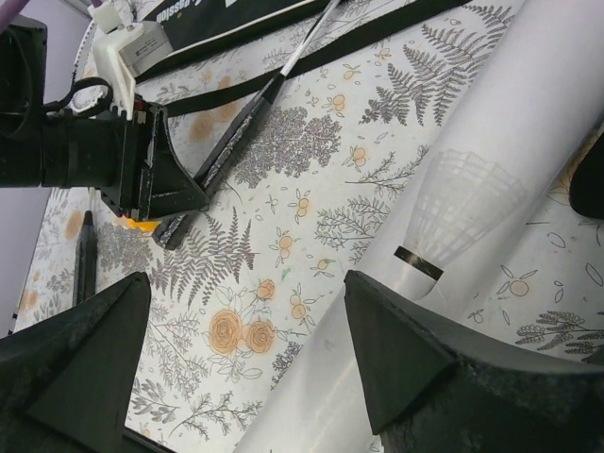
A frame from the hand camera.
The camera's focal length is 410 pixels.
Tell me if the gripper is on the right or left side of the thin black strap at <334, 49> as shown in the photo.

left

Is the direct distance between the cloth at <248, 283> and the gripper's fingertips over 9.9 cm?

yes

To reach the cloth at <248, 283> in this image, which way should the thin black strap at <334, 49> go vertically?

down

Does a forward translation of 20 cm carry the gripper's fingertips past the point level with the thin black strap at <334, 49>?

no

